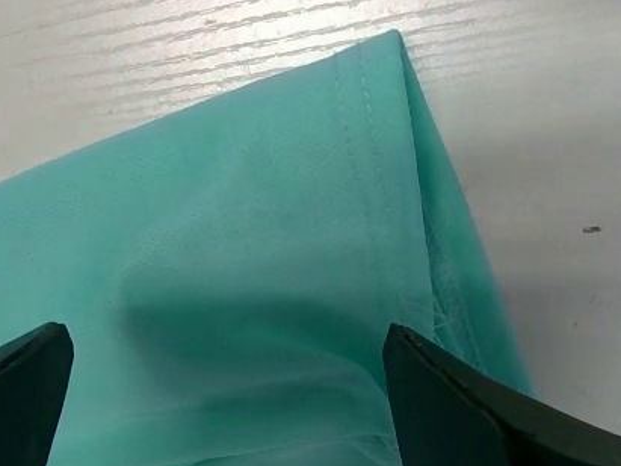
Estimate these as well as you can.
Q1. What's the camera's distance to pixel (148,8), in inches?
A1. I'd say 6.7 inches.

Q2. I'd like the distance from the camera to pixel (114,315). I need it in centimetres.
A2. Roughly 17.8 centimetres.

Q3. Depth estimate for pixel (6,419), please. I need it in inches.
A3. 4.1 inches.

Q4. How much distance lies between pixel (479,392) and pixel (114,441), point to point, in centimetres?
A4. I'd say 12.9 centimetres.

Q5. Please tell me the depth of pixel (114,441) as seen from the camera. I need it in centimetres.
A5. 18.2 centimetres or so.

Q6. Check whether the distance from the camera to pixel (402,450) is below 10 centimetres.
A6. no

